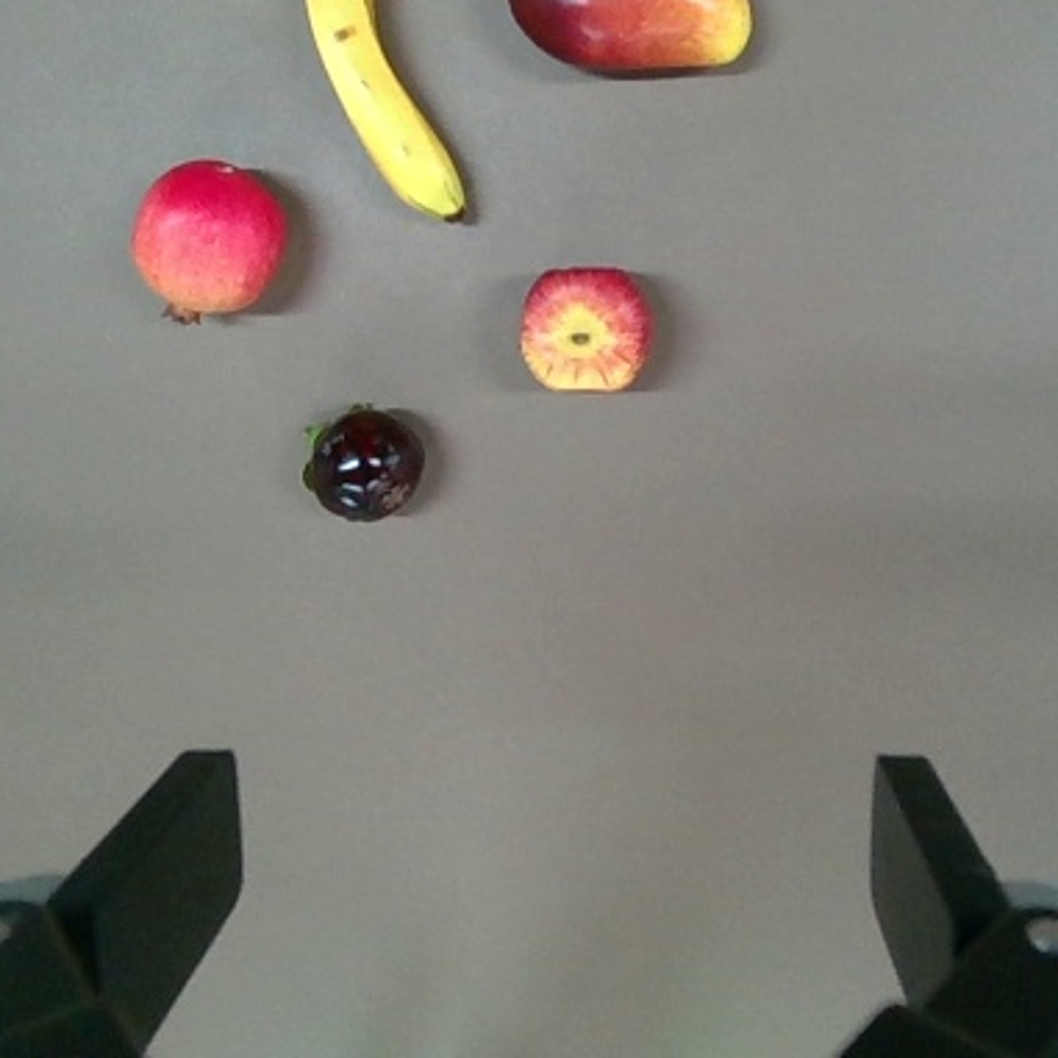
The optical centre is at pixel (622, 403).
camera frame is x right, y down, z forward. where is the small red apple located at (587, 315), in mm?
(-17, -44, 532)

